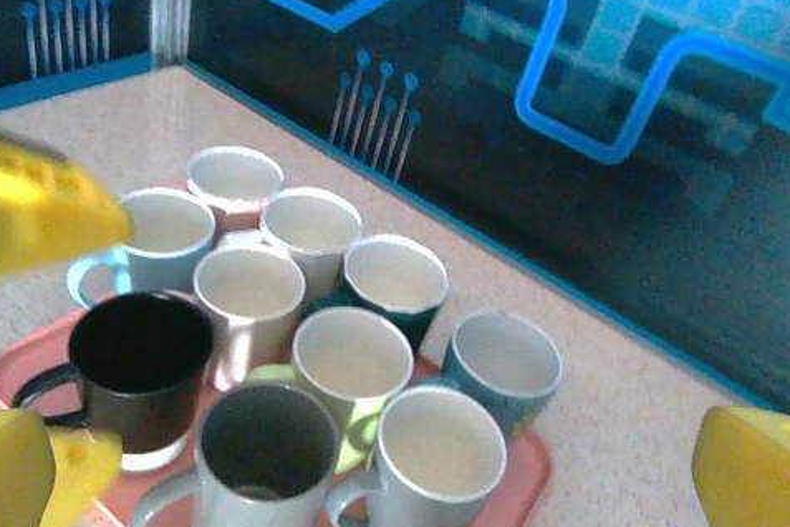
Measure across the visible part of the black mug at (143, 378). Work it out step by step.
True size ≈ 9.1 cm
Edges: (70, 335), (195, 408)
Apparent size = sqrt((195 - 70)^2 + (408 - 335)^2) = 145 px
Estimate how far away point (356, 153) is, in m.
0.866
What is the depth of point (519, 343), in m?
0.492
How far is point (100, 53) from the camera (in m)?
0.925
